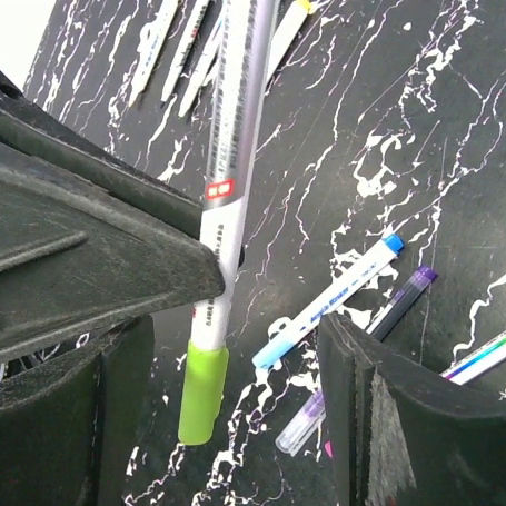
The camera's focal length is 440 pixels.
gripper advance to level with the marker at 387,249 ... 85 mm.
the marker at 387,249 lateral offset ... Right by 83 mm.
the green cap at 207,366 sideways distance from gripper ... Left by 7 mm.
